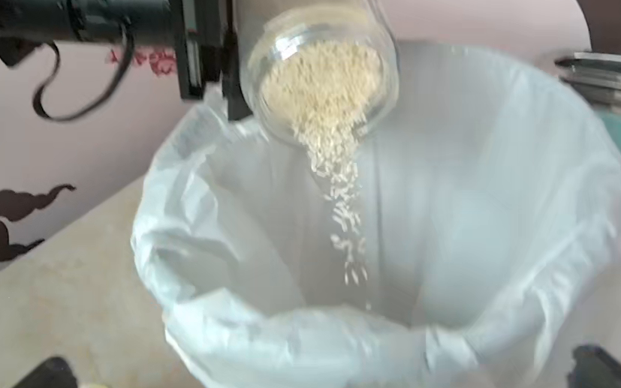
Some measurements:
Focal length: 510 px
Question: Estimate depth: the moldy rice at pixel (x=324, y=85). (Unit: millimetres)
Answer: 247

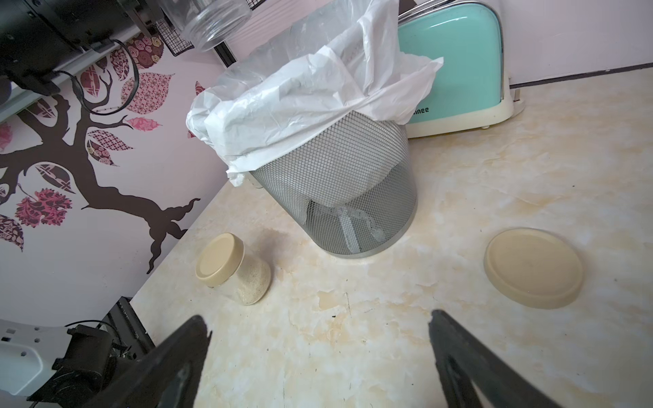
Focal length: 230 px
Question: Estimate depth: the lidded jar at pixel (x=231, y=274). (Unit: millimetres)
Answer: 363

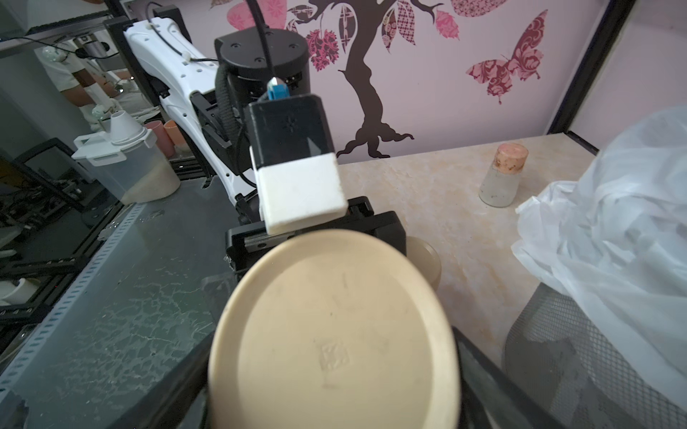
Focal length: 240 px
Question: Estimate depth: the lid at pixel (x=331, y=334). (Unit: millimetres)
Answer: 77

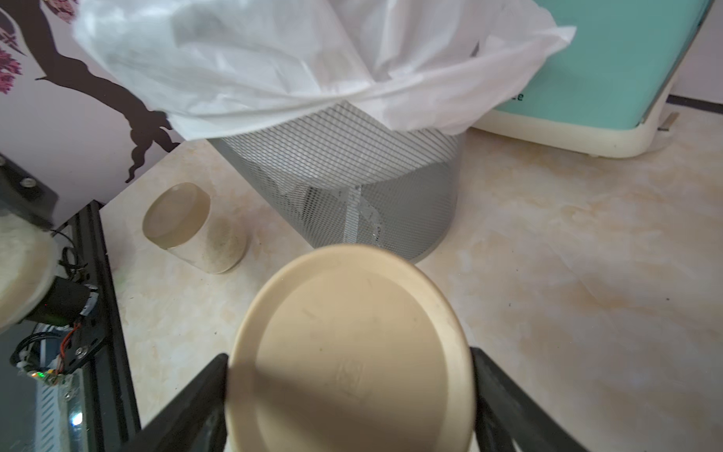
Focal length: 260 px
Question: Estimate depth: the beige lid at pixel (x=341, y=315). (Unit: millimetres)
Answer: 90

